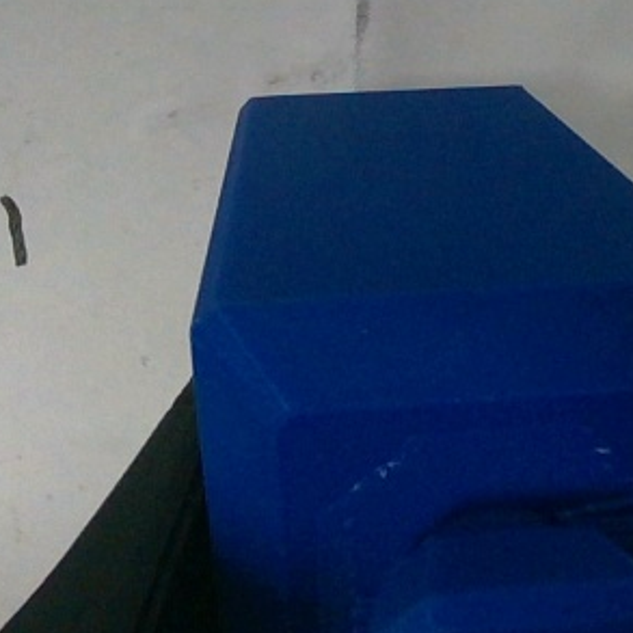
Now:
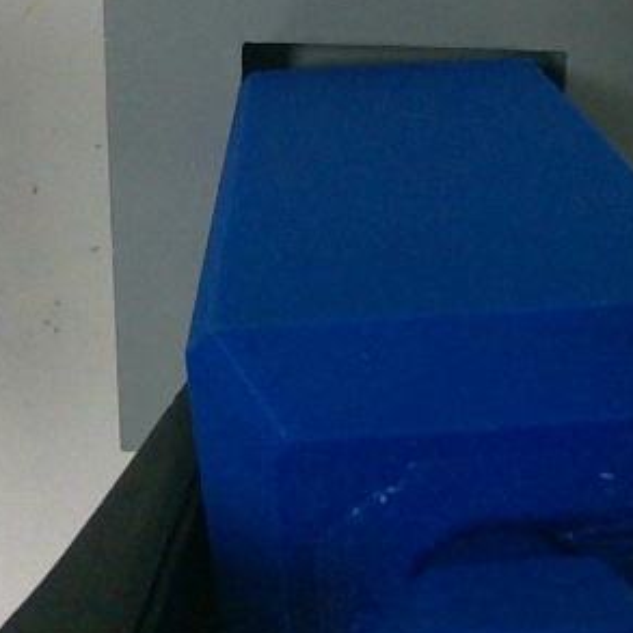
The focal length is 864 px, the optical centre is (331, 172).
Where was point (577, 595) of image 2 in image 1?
on the gripper
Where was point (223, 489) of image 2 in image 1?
on the gripper
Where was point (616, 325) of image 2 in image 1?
on the gripper
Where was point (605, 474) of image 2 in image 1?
on the gripper
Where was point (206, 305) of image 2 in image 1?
on the gripper
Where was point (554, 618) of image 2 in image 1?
on the gripper
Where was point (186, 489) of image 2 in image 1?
on the gripper
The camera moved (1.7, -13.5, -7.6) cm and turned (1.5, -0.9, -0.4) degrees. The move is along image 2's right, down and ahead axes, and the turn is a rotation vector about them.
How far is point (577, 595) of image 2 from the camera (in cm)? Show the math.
In image 1: it moves with the camera, so can't triangulate
Depth ≈ 6.3 cm
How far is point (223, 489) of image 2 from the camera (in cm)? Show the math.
In image 1: it moves with the camera, so can't triangulate
Depth ≈ 6.9 cm
